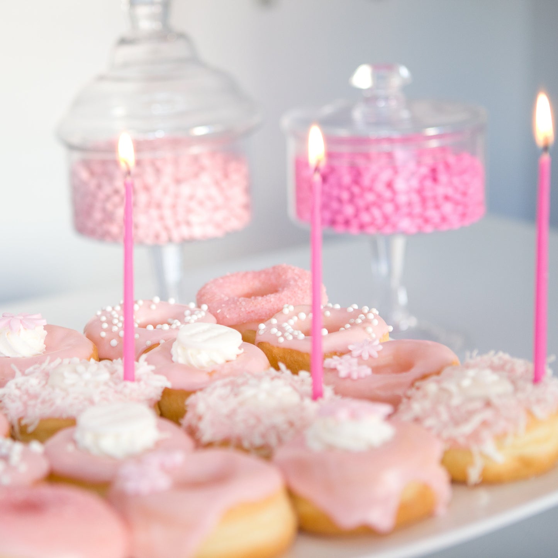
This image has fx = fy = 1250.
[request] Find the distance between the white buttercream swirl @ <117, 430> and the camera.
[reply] 55 cm.
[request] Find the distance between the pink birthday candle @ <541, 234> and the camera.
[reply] 57 cm.
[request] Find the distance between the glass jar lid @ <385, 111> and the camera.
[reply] 105 cm.
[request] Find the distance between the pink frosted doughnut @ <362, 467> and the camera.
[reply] 53 cm.
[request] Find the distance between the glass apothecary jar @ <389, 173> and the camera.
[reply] 100 cm.
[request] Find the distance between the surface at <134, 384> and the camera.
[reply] 61 cm.
